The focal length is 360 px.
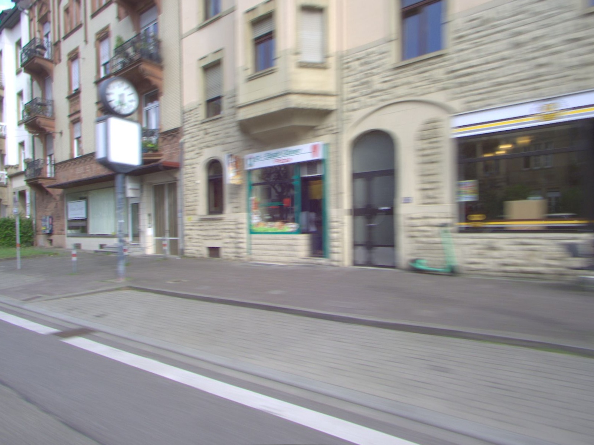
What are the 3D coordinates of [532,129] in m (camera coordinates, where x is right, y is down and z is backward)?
(4.86, -1.83, -7.67)

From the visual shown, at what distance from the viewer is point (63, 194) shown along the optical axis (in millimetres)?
21843

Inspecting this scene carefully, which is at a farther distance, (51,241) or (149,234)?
(51,241)

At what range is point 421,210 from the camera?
9006mm

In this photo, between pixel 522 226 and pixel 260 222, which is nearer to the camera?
pixel 522 226

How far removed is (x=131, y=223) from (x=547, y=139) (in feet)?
57.7

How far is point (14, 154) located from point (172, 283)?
26463mm

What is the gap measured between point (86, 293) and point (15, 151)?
25472mm

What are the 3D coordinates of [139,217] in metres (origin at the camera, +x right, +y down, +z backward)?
(-7.72, -0.23, -17.65)

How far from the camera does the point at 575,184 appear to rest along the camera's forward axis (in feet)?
38.1

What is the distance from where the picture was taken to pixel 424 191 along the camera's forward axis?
356 inches

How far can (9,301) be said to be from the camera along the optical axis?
7852 mm

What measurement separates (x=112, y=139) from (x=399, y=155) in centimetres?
730

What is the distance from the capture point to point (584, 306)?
225 inches

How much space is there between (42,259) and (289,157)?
1183cm

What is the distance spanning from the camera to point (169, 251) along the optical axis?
622 inches

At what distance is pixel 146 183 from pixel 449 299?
1402cm

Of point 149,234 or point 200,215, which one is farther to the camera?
point 149,234

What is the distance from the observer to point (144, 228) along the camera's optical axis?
1642 centimetres

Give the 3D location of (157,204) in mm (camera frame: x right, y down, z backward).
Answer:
(-6286, -762, -16238)

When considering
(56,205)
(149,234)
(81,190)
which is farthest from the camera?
(56,205)

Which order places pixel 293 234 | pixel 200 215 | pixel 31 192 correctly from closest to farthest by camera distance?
1. pixel 293 234
2. pixel 200 215
3. pixel 31 192

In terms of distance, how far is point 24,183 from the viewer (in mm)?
25276
